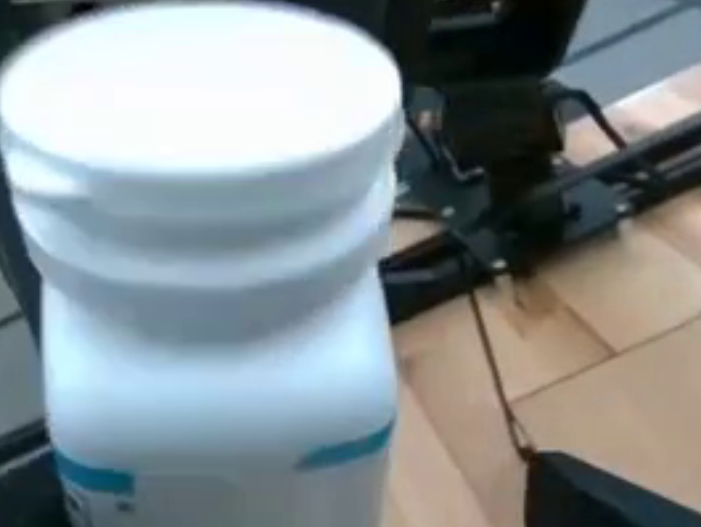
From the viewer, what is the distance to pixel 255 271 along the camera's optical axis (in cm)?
7.1

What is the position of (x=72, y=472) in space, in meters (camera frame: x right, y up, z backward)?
(-0.027, -0.020, -0.081)

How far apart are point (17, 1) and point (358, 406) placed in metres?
0.107

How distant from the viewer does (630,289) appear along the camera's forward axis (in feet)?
2.227

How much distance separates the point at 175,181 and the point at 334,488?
0.117 feet

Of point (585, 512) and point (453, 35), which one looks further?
point (453, 35)

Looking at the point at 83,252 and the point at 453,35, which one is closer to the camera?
the point at 83,252

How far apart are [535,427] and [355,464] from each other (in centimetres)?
46.7

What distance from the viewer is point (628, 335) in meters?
0.642

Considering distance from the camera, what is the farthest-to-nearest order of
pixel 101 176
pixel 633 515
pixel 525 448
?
pixel 525 448, pixel 633 515, pixel 101 176

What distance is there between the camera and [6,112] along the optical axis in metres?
0.072

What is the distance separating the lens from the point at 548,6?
193mm

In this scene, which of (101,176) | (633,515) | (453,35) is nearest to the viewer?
(101,176)

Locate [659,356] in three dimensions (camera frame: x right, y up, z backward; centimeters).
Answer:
(18.7, -5.8, -55.2)

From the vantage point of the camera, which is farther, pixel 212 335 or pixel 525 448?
pixel 525 448

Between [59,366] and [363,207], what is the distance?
0.105ft

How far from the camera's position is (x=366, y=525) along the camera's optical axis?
0.303ft

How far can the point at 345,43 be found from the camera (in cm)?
8.5

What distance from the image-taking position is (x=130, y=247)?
0.070 m

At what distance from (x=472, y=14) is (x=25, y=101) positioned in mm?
141

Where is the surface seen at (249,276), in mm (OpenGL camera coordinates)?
(-8, -1, -71)

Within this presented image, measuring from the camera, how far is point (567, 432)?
523 mm

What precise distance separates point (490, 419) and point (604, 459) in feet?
0.402
